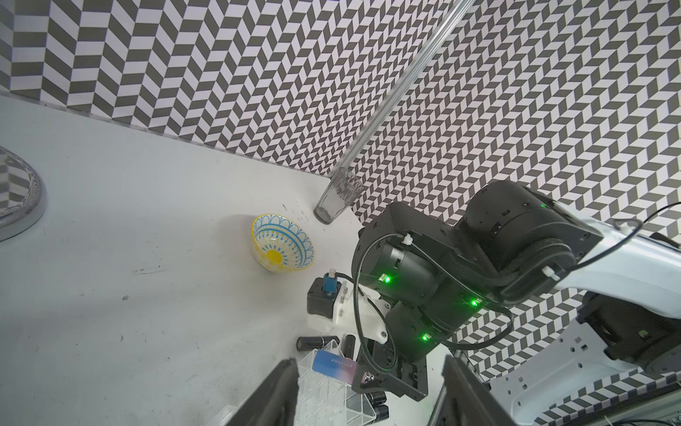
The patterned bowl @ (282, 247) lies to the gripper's left.
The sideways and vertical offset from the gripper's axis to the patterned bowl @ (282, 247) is 157mm left and 158mm down.
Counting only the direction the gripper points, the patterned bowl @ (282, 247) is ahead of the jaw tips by 345mm.
